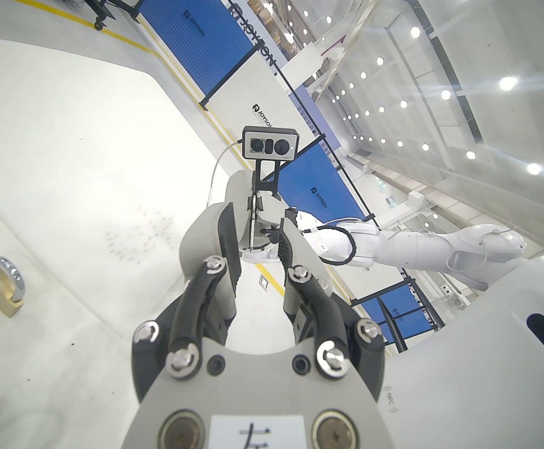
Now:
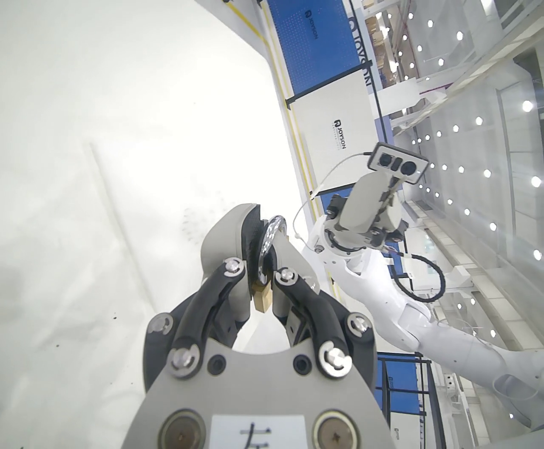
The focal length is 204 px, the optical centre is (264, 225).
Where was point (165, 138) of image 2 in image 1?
[61, 179]
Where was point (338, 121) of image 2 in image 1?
[256, 106]
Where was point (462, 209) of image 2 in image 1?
[396, 143]
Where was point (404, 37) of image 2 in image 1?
[289, 7]
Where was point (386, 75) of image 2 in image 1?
[286, 48]
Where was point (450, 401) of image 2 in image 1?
[455, 306]
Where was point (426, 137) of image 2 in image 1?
[342, 92]
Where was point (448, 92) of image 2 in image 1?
[345, 45]
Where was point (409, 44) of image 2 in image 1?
[295, 12]
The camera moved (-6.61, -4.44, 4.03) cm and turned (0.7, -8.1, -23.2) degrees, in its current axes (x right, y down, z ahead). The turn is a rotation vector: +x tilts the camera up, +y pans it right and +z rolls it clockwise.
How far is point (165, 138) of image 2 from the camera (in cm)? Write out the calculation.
Match in image 1: (61, 179)
Lens distortion: too large to triangulate
Depth ≈ 25.2 cm
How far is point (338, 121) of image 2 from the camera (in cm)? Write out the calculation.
Match in image 1: (256, 106)
Lens distortion: small
Without the rotation = (256, 106) rotated by (-0.7, 8.1, 23.2) degrees = (332, 119)
Disparity in x = 332 - 338 = -6 px, too small to triangulate
Depth ≈ 281.6 cm
